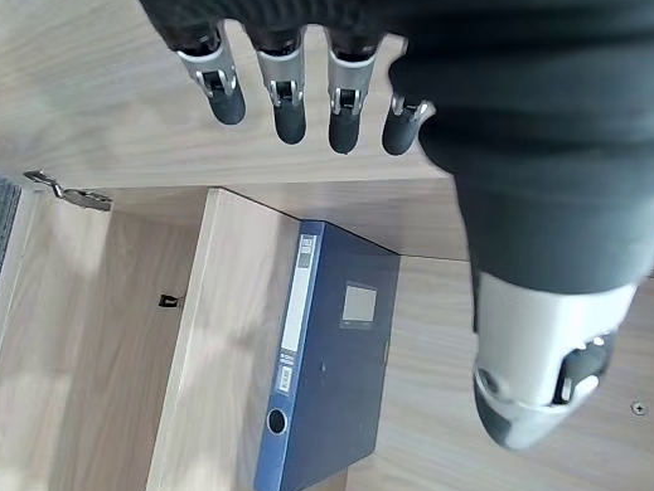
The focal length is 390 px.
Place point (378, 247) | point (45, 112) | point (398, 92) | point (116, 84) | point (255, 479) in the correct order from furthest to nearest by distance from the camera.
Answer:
point (378, 247), point (255, 479), point (45, 112), point (116, 84), point (398, 92)

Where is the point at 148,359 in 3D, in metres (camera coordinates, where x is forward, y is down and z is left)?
(0.702, 0.205, 0.323)

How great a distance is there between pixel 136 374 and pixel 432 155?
29.76 inches

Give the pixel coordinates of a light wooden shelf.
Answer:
(509, 477)

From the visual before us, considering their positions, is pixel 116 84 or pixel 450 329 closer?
pixel 116 84

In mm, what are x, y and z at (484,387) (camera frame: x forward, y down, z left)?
(93, 33, -36)

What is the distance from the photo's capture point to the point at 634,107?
4.6cm

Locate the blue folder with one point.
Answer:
(327, 378)

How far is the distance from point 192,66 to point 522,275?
116 mm

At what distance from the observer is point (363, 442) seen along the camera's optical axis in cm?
54.2

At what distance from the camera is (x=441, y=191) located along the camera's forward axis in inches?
10.39

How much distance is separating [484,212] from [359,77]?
0.09 m

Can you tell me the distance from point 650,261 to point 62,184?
0.57 metres

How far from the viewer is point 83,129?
1.063ft

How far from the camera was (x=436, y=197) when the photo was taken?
0.28 m

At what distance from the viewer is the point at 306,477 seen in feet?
1.43

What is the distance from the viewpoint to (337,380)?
47.2 centimetres

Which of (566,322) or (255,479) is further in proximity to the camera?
(255,479)

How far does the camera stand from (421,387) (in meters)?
0.56
